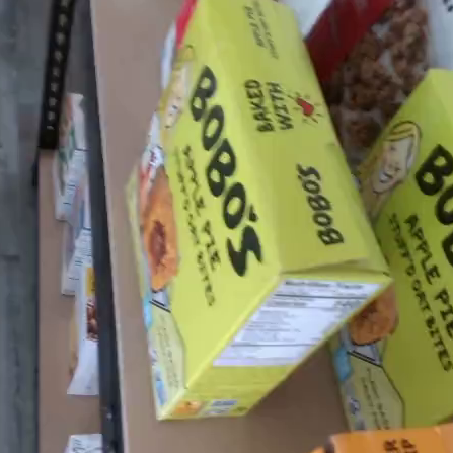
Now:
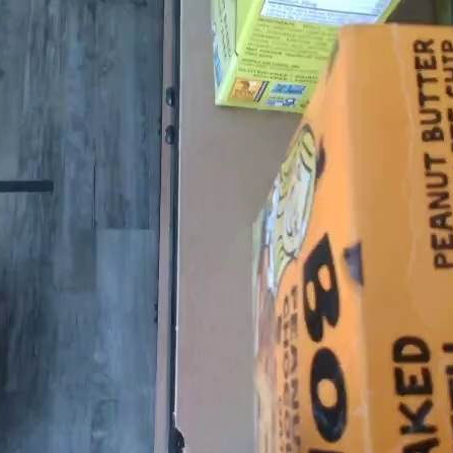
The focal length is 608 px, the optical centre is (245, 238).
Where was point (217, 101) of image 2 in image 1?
[159, 417]
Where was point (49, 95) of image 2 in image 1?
out of view
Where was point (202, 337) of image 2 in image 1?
out of view
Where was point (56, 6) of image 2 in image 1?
out of view
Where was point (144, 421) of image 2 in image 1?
out of view
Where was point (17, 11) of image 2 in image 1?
out of view
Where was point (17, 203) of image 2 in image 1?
out of view
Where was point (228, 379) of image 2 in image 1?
out of view
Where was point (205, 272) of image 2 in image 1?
out of view
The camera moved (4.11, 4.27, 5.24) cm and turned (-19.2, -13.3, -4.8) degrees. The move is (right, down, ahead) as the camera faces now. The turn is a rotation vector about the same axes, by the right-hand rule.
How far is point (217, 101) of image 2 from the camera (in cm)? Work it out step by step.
In image 1: (159, 417)
Lens distortion: small
Corrected for the turn = (159, 417) rotated by (19.2, 13.3, 4.8) degrees = (297, 206)
Shift in y = 206 − 101 = 105 px
Pixels from centre = 206 − 238 = -32 px
Depth = (focal length × move down − pixels from centre × move ahead) ÷ shift = (608 × 4.27 − (-32) × 5.24) ÷ 105 = (2596.16 − (-167.68)) ÷ 105 = 2763.84 ÷ 105 = 26.3 cm
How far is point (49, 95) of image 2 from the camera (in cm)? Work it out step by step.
In image 1: out of view, so can't triangulate
Depth by eye ≈ 102.9 cm
